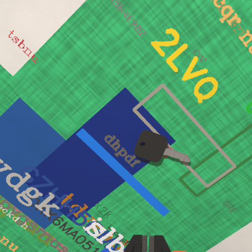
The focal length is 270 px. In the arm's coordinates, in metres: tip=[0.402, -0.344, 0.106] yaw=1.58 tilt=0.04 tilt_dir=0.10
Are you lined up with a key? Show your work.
Key: pixel (156, 148)
Where the gripper would land: (150, 151)
Error right in the picture: about 0.004 m
Error up in the picture: about 0.003 m
Picture right, in the arm's axes = (cos(yaw), sin(yaw)) = (cos(1.58), sin(1.58)) = (-0.009, 1.000)
Picture up, in the arm's axes = (-sin(yaw), cos(yaw)) = (-1.000, -0.009)
Move = error right * picture right + error up * picture up = 0.004 * (-0.009, 1.000) + 0.003 * (-1.000, -0.009) = (-0.003, 0.004) m
Goal = tip + move = (0.402, -0.344) + (-0.003, 0.004) = (0.399, -0.340) m
Distance to move = sqrt((-0.003)^2 + 0.004^2) = 0.005 m
Lined up (within 0.02 m)? 0.005 < 0.02, so yes
